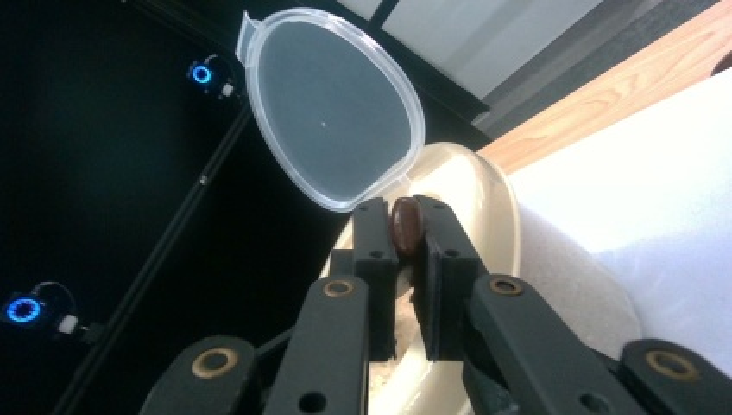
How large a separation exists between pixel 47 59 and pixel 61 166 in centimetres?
34.2

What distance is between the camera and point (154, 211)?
113.5cm

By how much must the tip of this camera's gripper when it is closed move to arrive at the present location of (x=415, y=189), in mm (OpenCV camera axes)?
(21, -17, 114)

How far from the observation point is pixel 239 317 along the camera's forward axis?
3.817 ft

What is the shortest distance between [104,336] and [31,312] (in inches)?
6.80

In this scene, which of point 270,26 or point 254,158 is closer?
point 270,26

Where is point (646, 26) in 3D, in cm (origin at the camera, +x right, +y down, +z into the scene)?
(102.1, -65.3, 135.2)

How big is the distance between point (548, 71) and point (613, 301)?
1850 mm

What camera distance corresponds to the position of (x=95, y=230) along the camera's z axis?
1048 millimetres

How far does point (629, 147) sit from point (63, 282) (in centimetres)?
124.0

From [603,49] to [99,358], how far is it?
6.605 ft

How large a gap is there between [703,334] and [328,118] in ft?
0.797

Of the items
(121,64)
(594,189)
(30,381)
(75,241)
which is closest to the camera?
(594,189)

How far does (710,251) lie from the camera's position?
210 mm

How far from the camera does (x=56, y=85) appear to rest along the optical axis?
110.1 centimetres

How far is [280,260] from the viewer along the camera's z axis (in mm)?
1278

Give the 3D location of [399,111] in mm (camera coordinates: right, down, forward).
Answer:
(18, -50, 199)

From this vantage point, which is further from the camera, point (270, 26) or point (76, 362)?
point (76, 362)

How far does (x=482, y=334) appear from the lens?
6.7 cm

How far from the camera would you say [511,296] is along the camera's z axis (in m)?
0.068

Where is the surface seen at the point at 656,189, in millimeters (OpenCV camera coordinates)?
(201, -12, 256)

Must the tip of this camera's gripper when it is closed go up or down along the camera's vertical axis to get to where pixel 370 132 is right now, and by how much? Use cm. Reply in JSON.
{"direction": "up", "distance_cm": 5.2}

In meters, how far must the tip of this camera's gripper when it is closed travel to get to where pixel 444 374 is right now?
0.066

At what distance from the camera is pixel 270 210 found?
131.0cm

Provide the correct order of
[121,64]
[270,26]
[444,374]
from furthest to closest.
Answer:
[121,64] → [270,26] → [444,374]

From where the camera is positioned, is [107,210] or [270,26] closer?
[270,26]

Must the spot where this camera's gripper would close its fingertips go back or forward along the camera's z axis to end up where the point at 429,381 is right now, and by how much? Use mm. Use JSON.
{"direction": "forward", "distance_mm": 29}
